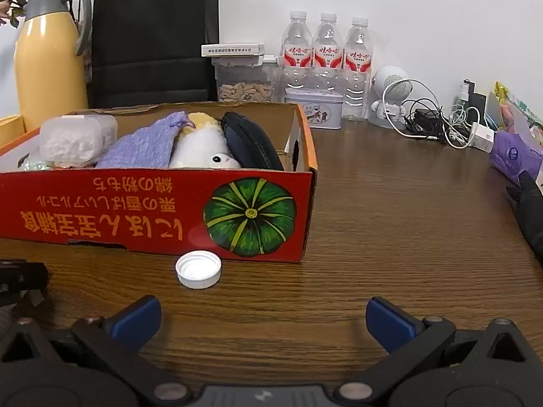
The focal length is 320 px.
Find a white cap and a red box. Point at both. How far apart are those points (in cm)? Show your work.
White cap: pixel (199, 269), depth ~ 20.1 cm
Red box: pixel (140, 210), depth ~ 20.2 cm
Offset across the image ~ 5.7 cm
Depth offset = 20.2 - 20.1 = 0.1 cm
Total distance = sqrt(offset across the image**2 + depth offset**2) = sqrt(5.7**2 + 0.1**2) = 5.7 cm
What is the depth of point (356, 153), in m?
0.441
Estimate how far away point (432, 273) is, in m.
0.216
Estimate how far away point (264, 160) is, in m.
0.240
